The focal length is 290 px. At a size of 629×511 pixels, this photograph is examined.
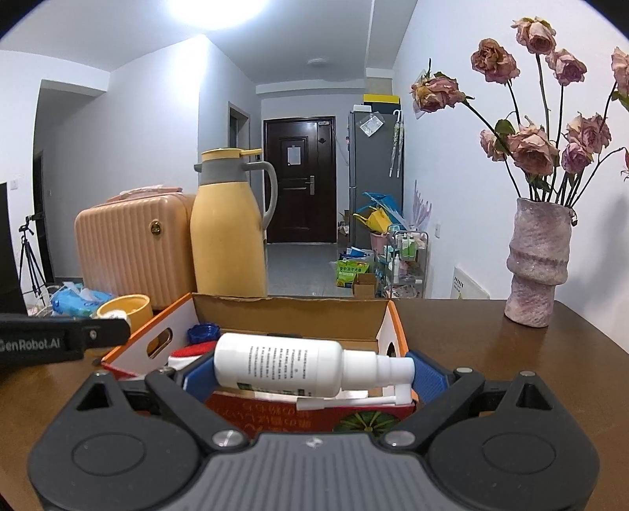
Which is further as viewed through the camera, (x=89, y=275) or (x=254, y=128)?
(x=254, y=128)

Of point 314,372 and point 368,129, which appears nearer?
point 314,372

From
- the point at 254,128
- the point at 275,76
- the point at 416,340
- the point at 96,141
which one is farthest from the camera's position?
the point at 254,128

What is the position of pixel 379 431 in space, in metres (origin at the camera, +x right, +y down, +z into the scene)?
(0.055, 0.126, 0.225)

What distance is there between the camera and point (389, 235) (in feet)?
7.19

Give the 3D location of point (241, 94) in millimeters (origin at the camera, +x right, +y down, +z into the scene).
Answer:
(-1023, -2600, 3327)

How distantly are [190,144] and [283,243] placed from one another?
2617 mm

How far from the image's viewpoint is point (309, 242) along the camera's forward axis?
479.2cm

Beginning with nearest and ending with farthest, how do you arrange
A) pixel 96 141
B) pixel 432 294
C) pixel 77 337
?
pixel 77 337 < pixel 432 294 < pixel 96 141

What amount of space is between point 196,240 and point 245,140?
3.93 m

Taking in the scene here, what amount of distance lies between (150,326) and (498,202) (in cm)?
119.4

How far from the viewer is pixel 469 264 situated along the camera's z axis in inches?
50.39

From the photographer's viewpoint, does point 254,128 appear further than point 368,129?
Yes

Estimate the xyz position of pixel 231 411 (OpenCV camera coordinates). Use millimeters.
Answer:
(-76, 114, 238)

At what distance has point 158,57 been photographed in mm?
2085

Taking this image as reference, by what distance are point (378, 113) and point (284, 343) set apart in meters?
3.12

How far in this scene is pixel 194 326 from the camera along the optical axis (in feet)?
1.49

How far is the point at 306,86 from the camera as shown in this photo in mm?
3805

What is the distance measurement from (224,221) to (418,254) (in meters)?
1.75

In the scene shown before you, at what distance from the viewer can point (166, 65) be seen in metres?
2.13

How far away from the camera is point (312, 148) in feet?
14.18

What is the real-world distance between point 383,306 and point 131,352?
35.6cm

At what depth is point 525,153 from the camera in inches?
10.96
